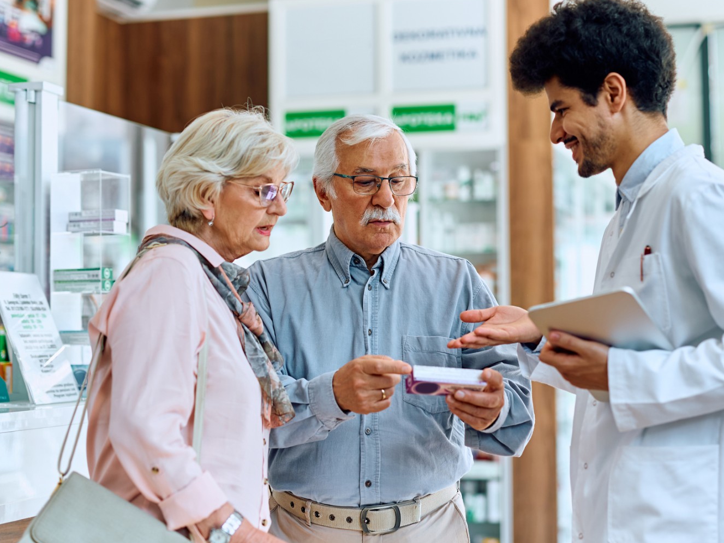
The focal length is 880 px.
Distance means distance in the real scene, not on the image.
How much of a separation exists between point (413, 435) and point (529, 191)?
10.9 feet

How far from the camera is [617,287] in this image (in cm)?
157

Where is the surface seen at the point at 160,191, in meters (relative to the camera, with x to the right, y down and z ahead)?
(-0.38, -0.15, 1.69)

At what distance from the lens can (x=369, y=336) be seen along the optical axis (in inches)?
82.9

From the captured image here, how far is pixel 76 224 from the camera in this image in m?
2.85

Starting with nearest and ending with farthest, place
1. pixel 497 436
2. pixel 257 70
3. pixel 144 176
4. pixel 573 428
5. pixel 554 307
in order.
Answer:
pixel 554 307, pixel 573 428, pixel 497 436, pixel 144 176, pixel 257 70

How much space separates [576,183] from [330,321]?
4.00m

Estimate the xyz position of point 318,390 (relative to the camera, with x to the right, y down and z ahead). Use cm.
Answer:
(-9, 25, 188)

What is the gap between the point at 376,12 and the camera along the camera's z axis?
5.22m

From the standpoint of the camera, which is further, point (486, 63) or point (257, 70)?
point (257, 70)

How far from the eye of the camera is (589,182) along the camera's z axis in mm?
6059

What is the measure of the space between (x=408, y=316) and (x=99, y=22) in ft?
15.8

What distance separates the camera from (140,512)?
1411 millimetres

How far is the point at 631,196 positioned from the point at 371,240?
0.70m

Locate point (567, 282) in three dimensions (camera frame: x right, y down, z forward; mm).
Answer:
(1281, 68, 5443)

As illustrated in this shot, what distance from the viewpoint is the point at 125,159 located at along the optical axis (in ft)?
14.5

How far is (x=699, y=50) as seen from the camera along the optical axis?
7.58 m

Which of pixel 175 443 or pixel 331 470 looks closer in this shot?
pixel 175 443

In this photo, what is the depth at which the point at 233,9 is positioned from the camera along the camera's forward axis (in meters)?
6.19

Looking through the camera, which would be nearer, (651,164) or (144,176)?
(651,164)

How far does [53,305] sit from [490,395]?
1594 millimetres

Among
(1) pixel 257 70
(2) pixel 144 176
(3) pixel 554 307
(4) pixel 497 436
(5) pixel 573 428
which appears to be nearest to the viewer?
(3) pixel 554 307

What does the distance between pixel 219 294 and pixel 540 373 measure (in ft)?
2.13
